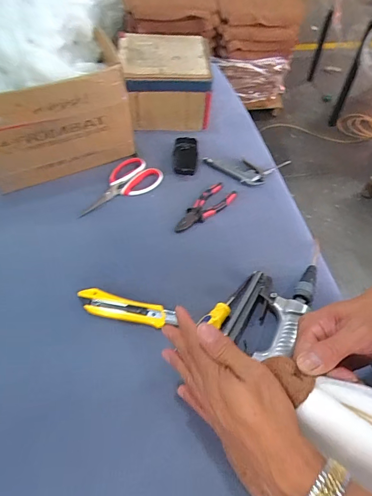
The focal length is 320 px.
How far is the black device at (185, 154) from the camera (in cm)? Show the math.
Edges: (185, 137), (185, 175)
Physical size across the line of sight: about 8.6 cm
Size in pixels = 175 - 137 = 38 px
Distance from the camera = focal length * physical size / size in pixels = 320 * 8.6 / 38 = 72.4 cm
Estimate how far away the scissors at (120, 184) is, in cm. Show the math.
Edges: (80, 213), (160, 183)
Physical size across the line of sight: about 17.4 cm
Size in pixels = sqrt((160 - 80)^2 + (213 - 183)^2) = 85 px
Distance from the camera = focal length * physical size / size in pixels = 320 * 17.4 / 85 = 65.5 cm
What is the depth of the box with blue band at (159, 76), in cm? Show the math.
Edges: (164, 35), (164, 131)
Physical size across the line of sight: about 23.6 cm
Size in pixels = 131 - 35 = 96 px
Distance from the camera = focal length * physical size / size in pixels = 320 * 23.6 / 96 = 78.7 cm
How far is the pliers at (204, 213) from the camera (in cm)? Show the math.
Edges: (176, 233), (234, 191)
Physical size across the line of sight: about 14.0 cm
Size in pixels = sqrt((234 - 176)^2 + (233 - 191)^2) = 72 px
Distance from the camera = focal length * physical size / size in pixels = 320 * 14.0 / 72 = 62.2 cm
